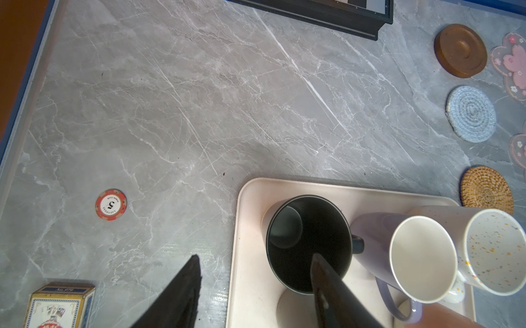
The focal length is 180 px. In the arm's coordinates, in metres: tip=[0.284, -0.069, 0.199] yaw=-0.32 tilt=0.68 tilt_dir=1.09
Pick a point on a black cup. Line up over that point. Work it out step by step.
Black cup: pixel (305, 228)
Spot straight below the gripper: (239, 224)
Offset right in the picture ≈ 0.097 m
Offset up in the picture ≈ -0.006 m
Picture right, in the arm's axes = (cos(yaw), sin(yaw)) = (cos(-0.32), sin(-0.32)) = (0.949, -0.315)
Picture up, in the arm's axes = (-sin(yaw), cos(yaw)) = (0.315, 0.949)
Move = offset right · picture right + offset up · picture up = 0.097 · (0.949, -0.315) + (-0.006) · (0.315, 0.949) = (0.090, -0.036) m
Goal = tip + move = (0.284, -0.069) + (0.090, -0.036) = (0.374, -0.105) m
Length of the move = √(0.090² + (-0.036)²) = 0.097 m
Lined up before moving (within 0.02 m)? 0.097 ≥ 0.02, so no
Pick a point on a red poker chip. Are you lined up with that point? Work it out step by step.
Red poker chip: pixel (110, 204)
Spot straight below the gripper: (239, 224)
Offset right in the picture ≈ -0.180 m
Offset up in the picture ≈ 0.029 m
Picture right, in the arm's axes = (cos(yaw), sin(yaw)) = (cos(-0.32), sin(-0.32)) = (0.949, -0.315)
Picture up, in the arm's axes = (-sin(yaw), cos(yaw)) = (0.315, 0.949)
Move = offset right · picture right + offset up · picture up = -0.180 · (0.949, -0.315) + 0.029 · (0.315, 0.949) = (-0.162, 0.084) m
Goal = tip + move = (0.284, -0.069) + (-0.162, 0.084) = (0.122, 0.015) m
Length of the move = √((-0.162)² + 0.084²) = 0.182 m
Lined up (within 0.02 m)? 0.182 ≥ 0.02, so no
